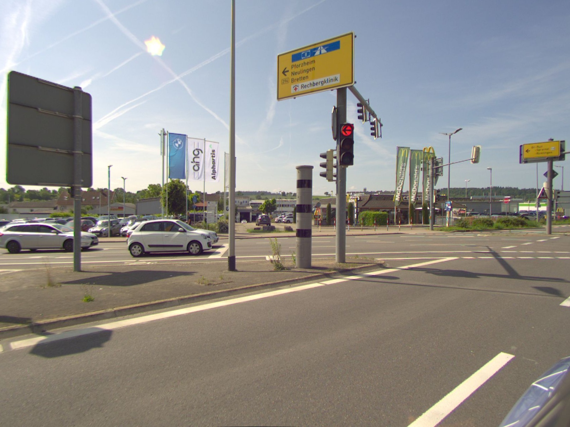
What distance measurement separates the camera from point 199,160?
97.6 ft

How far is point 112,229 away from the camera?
92.8 ft

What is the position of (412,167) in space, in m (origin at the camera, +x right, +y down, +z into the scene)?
(15.57, -5.51, 44.70)

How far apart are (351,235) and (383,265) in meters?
17.2

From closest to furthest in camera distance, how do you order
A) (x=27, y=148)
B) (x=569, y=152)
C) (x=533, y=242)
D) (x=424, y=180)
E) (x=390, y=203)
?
(x=27, y=148), (x=533, y=242), (x=569, y=152), (x=424, y=180), (x=390, y=203)

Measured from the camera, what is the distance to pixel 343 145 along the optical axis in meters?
9.79

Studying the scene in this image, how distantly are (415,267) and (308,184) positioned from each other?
364 cm

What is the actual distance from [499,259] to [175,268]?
9.98 metres

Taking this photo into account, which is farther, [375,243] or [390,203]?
[390,203]

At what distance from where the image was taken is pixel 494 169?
5371cm

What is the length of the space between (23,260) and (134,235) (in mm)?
4710

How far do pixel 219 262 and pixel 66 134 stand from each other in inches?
229

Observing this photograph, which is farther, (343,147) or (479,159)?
(479,159)

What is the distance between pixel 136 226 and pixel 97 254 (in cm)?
283

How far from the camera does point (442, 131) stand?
3383cm

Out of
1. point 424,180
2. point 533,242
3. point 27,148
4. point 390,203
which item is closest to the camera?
point 27,148

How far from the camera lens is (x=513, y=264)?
1054 cm

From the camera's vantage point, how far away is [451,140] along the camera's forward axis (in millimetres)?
33057

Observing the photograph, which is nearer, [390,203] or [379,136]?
[379,136]

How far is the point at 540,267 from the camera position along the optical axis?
10100mm

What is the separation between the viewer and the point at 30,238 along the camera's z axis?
56.3 feet

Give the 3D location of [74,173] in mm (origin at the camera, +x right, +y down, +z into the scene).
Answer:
(-6044, -1122, 9759)

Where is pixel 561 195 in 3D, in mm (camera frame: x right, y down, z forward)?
(38735, -2525, 52739)
